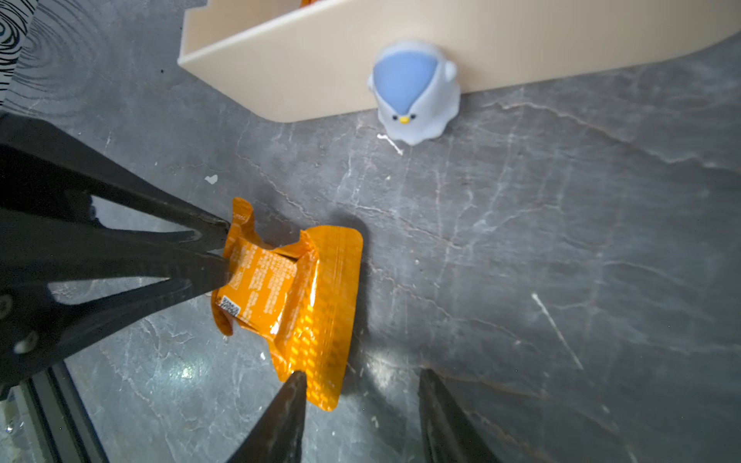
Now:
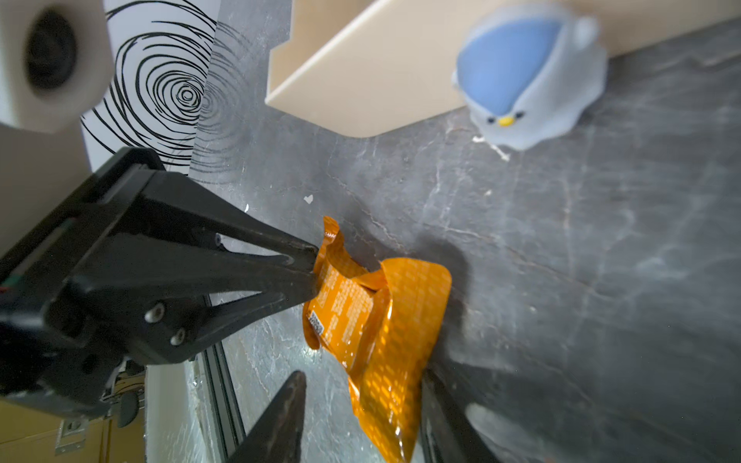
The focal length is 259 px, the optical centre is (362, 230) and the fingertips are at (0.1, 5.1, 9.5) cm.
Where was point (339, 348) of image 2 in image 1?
[262, 320]
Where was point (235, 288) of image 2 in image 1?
[130, 272]
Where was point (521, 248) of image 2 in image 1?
[410, 218]
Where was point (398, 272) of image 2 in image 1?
[321, 237]
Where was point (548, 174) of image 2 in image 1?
[427, 166]
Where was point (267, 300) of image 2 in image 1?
[168, 289]
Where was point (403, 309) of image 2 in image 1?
[328, 266]
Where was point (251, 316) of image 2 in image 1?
[144, 309]
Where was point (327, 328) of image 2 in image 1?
[244, 306]
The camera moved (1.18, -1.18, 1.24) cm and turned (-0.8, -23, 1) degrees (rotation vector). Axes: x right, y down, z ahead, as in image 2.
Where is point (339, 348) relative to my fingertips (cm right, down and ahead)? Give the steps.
Same point in image 1: (262, 320)
Lens distortion: small
Corrected for the turn = (262, 320) rotated by (0.8, 23, -1) degrees = (372, 311)
Parallax in y = 311 - 348 = -37 px
Pixels from centre = 311 - 230 = 81 px
Depth = (focal length * move down - pixels from centre * move ahead) / parallax = (259 * (-1.18) - 81 * 1.24) / (-37) = (-305.62 - 100.44) / (-37) = -406.06 / (-37) = 11.0 cm
Right of the camera: about -1.0 cm
Down from the camera: about 4.7 cm
Offset = (right, down, depth) - fingertips = (-1.0, 4.7, 11.0) - (0.1, 5.1, 9.5) = (-1.1, -0.4, 1.5) cm
Would closing now pinch that exact spot? maybe
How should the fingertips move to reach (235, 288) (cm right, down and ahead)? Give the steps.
Same point in image 1: (130, 272)
Lens distortion: small
Corrected for the turn = (130, 272) rotated by (0.8, 23, -1) degrees = (274, 262)
Parallax in x = 274 - 235 = 39 px
Pixels from centre = 274 - 362 = -88 px
Depth = (focal length * move right - pixels from centre * move ahead) / parallax = (259 * 1.18 - (-88) * 1.24) / 39 = (305.62 - (-109.12)) / 39 = 414.74 / 39 = 10.6 cm
Right of the camera: about -5.2 cm
Down from the camera: about 2.2 cm
Offset = (right, down, depth) - fingertips = (-5.2, 2.2, 10.6) - (0.1, 5.1, 9.5) = (-5.3, -2.9, 1.1) cm
Would closing now pinch that exact spot? no
